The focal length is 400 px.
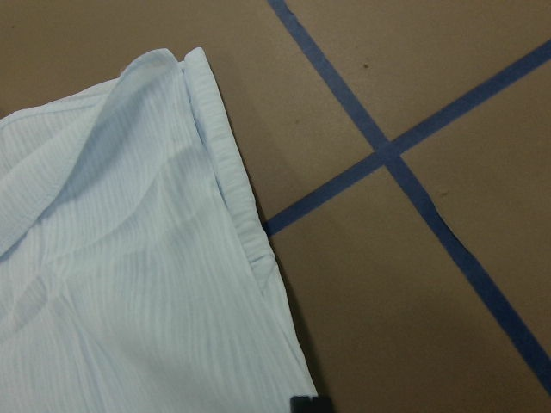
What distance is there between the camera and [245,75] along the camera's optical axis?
288 mm

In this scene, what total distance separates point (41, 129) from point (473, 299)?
331 mm

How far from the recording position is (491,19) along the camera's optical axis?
24.1 cm

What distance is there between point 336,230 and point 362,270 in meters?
0.029

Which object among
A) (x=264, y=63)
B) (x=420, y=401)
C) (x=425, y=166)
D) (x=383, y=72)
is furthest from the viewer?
(x=264, y=63)

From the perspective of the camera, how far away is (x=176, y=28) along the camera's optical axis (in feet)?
1.036

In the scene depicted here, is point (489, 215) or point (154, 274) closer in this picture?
point (489, 215)

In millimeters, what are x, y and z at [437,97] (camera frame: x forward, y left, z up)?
(241, -98, 65)

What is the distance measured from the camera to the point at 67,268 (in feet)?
0.854

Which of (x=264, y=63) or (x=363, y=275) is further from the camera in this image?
(x=264, y=63)

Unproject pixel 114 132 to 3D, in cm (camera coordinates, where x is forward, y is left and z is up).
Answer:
(28.5, 11.6, 5.2)

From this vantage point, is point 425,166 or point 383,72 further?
point 383,72

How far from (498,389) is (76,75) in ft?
1.233

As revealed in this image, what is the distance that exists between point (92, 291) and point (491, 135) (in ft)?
0.837

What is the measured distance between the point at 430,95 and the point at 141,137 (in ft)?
0.635

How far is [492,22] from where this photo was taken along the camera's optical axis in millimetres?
240

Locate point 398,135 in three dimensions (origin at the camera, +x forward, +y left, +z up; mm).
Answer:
(244, -75, 43)

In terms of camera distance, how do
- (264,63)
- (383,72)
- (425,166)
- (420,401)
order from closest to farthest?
(420,401) < (425,166) < (383,72) < (264,63)

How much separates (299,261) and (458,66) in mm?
153

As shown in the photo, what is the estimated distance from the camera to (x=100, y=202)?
0.887 feet

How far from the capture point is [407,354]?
8.63 inches

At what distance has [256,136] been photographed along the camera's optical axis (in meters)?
0.274

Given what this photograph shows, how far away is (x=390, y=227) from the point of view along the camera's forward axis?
0.235m
